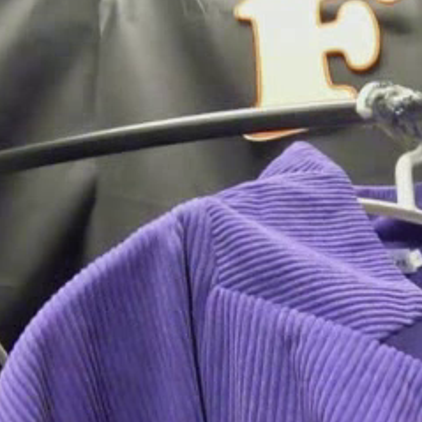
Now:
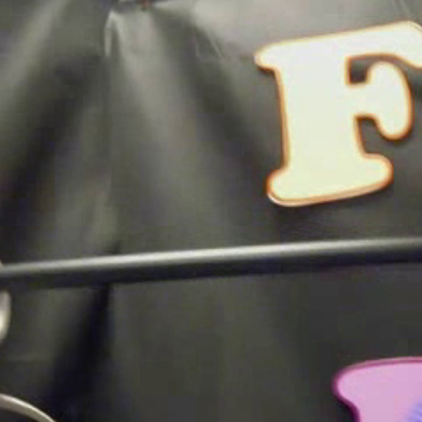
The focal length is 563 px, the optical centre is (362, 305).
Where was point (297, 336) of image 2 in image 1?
hidden
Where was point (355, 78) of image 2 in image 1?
[326, 18]
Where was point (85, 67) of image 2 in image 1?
[75, 35]
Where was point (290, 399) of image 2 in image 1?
hidden
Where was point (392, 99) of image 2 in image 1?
[361, 33]
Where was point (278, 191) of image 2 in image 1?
hidden
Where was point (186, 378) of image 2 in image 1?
hidden
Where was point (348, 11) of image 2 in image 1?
out of view
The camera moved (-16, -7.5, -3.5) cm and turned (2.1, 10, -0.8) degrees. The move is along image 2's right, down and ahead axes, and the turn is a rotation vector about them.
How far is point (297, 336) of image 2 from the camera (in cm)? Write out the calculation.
Match in image 1: hidden, so can't triangulate
Estimated depth ≈ 66.8 cm
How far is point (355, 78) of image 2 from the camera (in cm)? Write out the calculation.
Match in image 1: (326, 18)
Lens distortion: too large to triangulate
Estimated depth ≈ 75.9 cm
